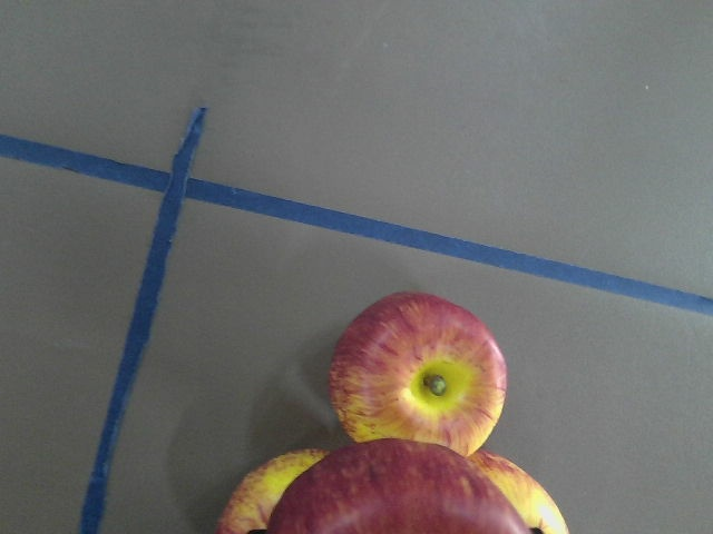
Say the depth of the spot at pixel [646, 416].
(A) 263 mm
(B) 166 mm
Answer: A
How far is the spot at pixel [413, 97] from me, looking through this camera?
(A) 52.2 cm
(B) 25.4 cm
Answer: B
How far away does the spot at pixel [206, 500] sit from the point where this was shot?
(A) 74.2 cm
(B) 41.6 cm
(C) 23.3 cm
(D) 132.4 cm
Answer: C
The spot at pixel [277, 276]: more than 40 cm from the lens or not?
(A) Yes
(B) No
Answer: B
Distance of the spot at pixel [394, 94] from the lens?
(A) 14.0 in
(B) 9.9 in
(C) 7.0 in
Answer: B
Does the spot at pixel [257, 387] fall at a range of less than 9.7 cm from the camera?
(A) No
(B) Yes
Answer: A
